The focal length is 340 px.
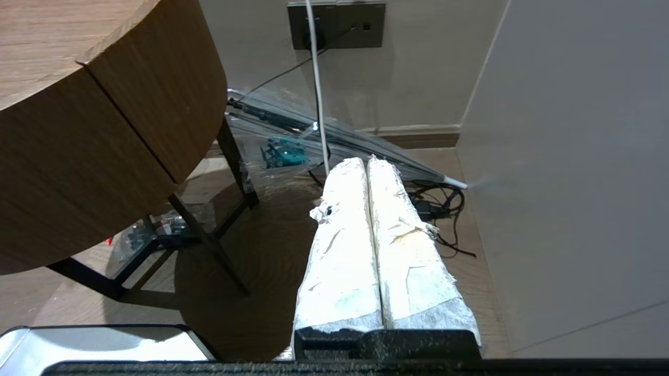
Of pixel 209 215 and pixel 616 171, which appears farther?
pixel 209 215

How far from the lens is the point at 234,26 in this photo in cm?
62.2

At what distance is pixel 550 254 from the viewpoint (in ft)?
1.582

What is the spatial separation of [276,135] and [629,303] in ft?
2.162

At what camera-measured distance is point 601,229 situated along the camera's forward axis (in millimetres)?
382

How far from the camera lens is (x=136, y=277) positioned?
75.5 cm

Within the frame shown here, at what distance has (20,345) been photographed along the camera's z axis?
0.419 metres

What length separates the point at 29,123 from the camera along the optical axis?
0.217 meters

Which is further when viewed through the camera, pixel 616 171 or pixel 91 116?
pixel 616 171

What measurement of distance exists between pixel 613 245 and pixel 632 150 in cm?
10.8

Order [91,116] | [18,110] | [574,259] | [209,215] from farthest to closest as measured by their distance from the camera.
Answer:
[209,215], [574,259], [91,116], [18,110]

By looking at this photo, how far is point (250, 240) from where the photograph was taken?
80.1cm

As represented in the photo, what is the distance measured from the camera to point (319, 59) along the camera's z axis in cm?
67.0

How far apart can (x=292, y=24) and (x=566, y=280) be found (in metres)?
0.601

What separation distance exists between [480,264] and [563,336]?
0.248 metres

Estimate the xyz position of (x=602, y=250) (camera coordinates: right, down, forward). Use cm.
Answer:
(30.9, 7.1, 38.5)

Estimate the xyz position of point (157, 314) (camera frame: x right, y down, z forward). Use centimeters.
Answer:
(-38.7, 27.0, 72.0)

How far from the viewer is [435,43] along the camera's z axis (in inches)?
24.81

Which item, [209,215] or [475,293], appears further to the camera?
[209,215]

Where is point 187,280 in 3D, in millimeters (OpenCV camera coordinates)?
(-336, 207, 755)

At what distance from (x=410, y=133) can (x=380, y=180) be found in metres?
0.771

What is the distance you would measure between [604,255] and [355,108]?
555mm

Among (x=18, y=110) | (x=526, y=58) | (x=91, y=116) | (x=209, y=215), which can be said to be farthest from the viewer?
(x=209, y=215)
